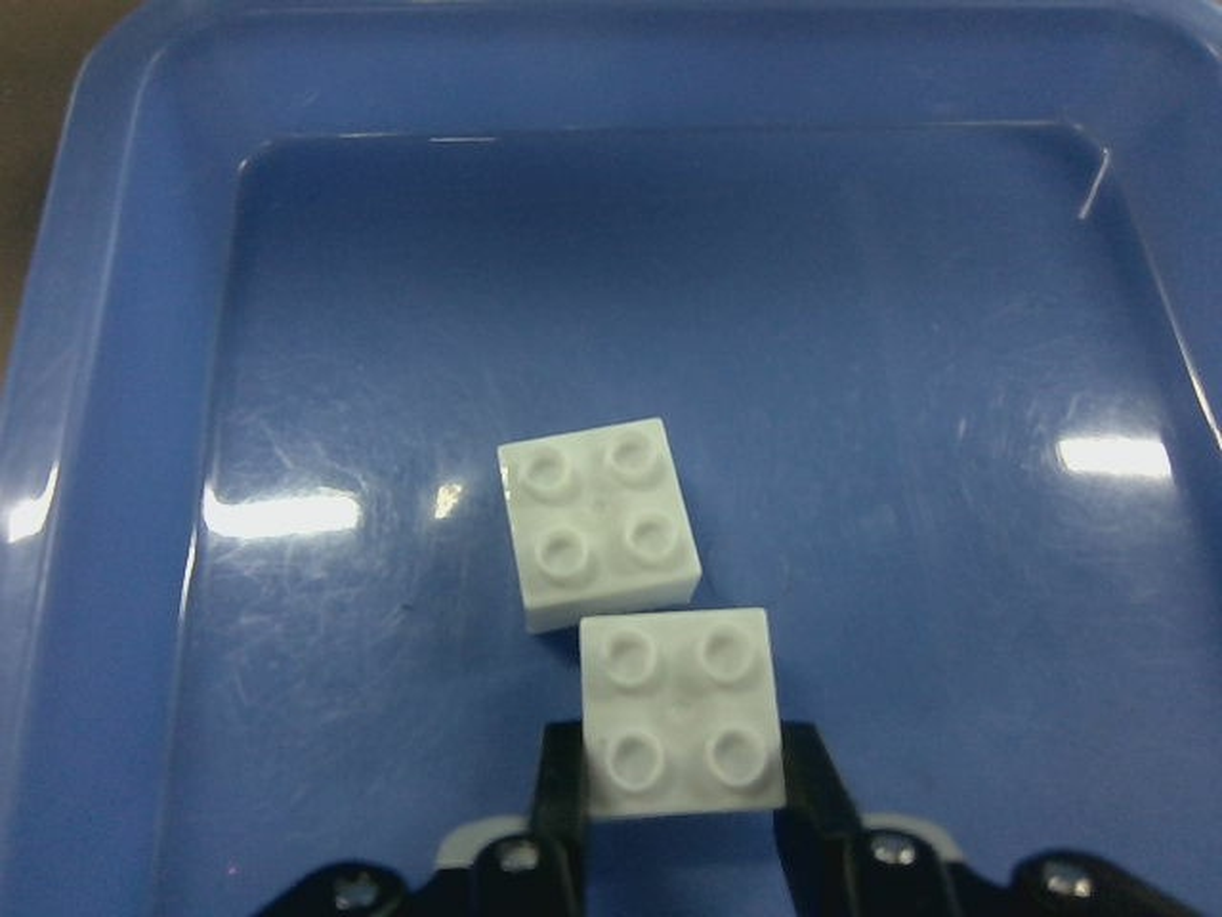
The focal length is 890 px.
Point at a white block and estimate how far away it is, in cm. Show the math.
Pixel: (680, 725)
Opposite edges: (674, 614), (686, 812)
Apparent size = sqrt((686 - 674)**2 + (812 - 614)**2) = 198 px
Real size ~ 3.1 cm
Depth = focal length * real size / apparent size = 890 * 3.1 / 198 = 13.9 cm
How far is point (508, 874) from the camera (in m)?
0.109
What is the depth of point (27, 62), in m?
0.227
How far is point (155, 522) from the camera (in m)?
0.171
